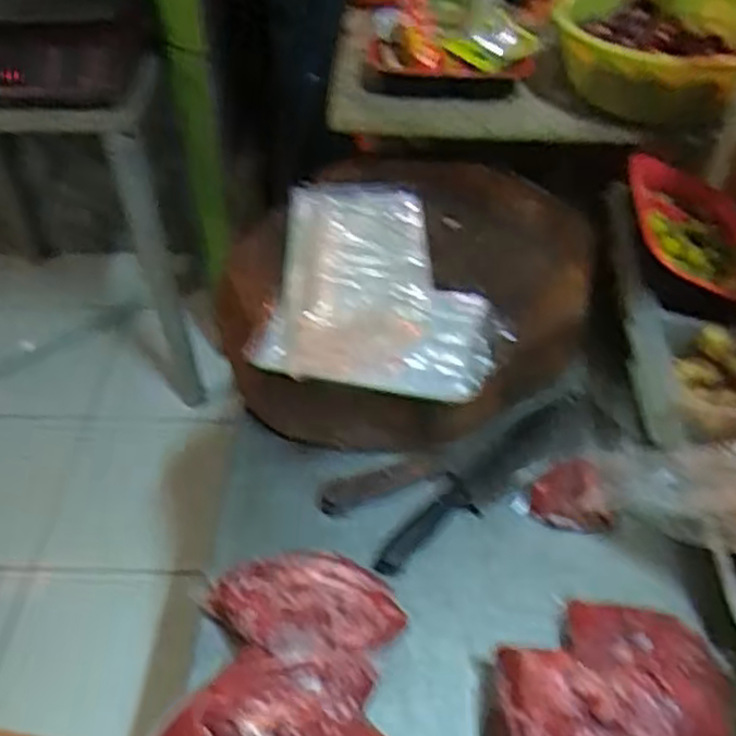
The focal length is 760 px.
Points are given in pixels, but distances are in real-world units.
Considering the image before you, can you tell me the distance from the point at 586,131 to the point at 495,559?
0.602 metres

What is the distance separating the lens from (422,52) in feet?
3.512

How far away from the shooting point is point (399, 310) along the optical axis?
77.7cm

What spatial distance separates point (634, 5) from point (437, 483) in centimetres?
74.5

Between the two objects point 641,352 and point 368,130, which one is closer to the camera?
point 641,352

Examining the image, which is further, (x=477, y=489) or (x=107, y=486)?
(x=107, y=486)

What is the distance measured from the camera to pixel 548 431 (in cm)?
79.7

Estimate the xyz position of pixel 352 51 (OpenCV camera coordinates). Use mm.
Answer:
(-23, -462, 1136)

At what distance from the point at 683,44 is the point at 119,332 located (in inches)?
55.99

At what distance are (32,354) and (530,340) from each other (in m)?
1.633

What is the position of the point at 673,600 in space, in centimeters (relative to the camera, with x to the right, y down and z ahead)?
(26.6, 20.2, 65.8)

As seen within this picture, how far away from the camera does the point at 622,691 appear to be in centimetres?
54.9

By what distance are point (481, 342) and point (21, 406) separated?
1299mm

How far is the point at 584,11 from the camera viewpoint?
1.068m

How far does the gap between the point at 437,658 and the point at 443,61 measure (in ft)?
2.646

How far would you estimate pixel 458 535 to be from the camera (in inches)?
28.14

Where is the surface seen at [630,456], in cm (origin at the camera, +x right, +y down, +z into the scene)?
(23.9, 8.1, 69.4)

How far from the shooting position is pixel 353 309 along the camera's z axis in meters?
0.768

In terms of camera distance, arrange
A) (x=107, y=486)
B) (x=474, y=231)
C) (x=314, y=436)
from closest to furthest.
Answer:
(x=314, y=436), (x=474, y=231), (x=107, y=486)

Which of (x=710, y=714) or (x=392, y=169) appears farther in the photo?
(x=392, y=169)

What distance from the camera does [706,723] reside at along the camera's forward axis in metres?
0.559

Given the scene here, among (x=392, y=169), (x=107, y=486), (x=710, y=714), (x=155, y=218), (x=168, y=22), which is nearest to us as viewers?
(x=710, y=714)

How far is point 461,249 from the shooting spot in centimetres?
95.7
